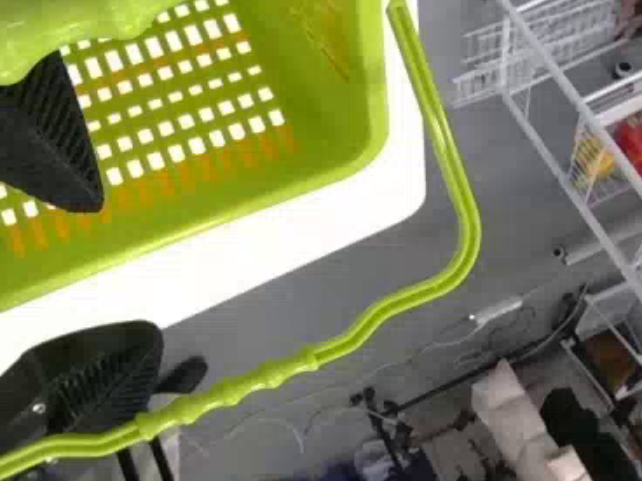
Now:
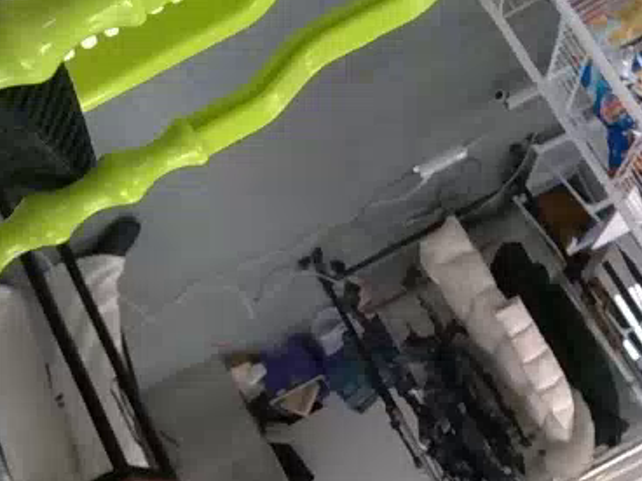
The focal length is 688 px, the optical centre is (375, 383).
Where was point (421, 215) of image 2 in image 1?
[472, 356]
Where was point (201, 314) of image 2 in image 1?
[251, 446]
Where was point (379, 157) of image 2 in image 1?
[439, 306]
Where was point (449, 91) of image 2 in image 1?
[510, 249]
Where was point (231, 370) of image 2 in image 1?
out of view
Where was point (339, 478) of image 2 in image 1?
out of view
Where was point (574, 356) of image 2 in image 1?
out of view
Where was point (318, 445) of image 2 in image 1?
out of view
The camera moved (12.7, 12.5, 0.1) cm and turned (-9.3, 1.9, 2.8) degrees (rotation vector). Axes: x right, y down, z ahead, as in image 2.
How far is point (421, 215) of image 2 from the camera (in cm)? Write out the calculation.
In image 1: (472, 356)
Lens distortion: small
Corrected for the turn = (472, 356) rotated by (9.3, -1.9, -2.8) degrees = (446, 239)
Parallax in x = 446 − 421 = 25 px
Pixels from centre = 446 − 375 = 71 px
Depth = (focal length × move right − pixels from centre × move ahead) / parallax = (688 × 12.7 − 71 × 0.1) / 25 = (8737.6 − 7.1) / 25 = 8730.5 / 25 = 349.2 cm
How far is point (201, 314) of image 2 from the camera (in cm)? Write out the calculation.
In image 1: (251, 446)
Lens distortion: small
Corrected for the turn = (251, 446) rotated by (9.3, -1.9, -2.8) degrees = (228, 341)
Parallax in x = 228 − 201 = 27 px
Pixels from centre = 228 − 375 = -147 px
Depth = (focal length × move right − pixels from centre × move ahead) / parallax = (688 × 12.7 − (-147) × 0.1) / 27 = (8737.6 − (-14.7)) / 27 = 8752.3 / 27 = 324.2 cm
